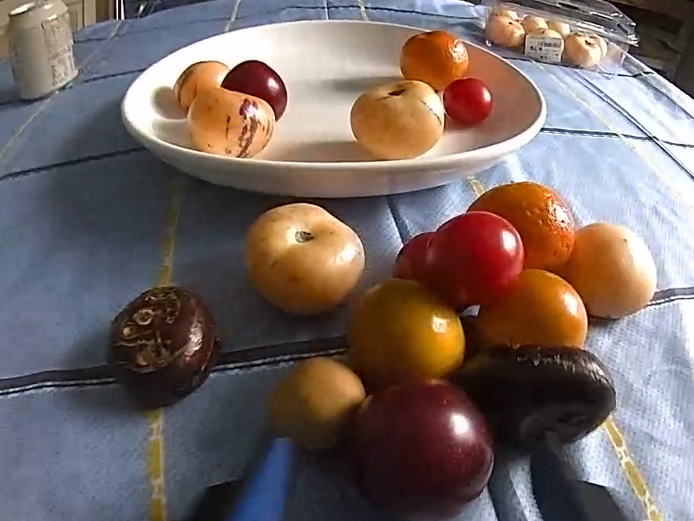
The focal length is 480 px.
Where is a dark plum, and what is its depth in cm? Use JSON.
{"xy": [422, 448], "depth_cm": 11.4}
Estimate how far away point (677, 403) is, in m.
0.17
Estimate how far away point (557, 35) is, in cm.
43.0
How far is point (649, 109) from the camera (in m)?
0.40
